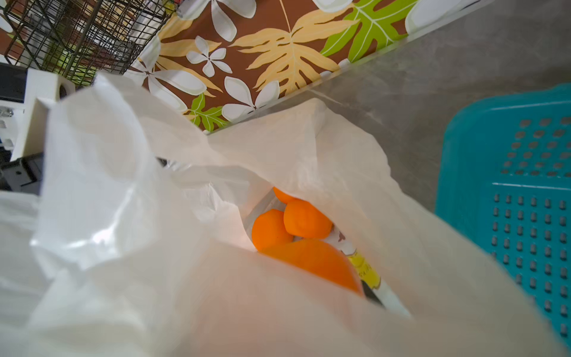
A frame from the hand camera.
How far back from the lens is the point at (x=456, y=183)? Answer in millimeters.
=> 172 millimeters
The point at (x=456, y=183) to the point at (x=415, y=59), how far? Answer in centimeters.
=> 26.5 centimeters
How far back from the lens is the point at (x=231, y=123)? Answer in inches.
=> 26.1 inches
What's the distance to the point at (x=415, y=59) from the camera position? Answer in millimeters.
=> 339 millimeters
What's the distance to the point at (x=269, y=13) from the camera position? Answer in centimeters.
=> 36.4 centimeters
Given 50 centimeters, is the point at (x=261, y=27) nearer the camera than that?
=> yes
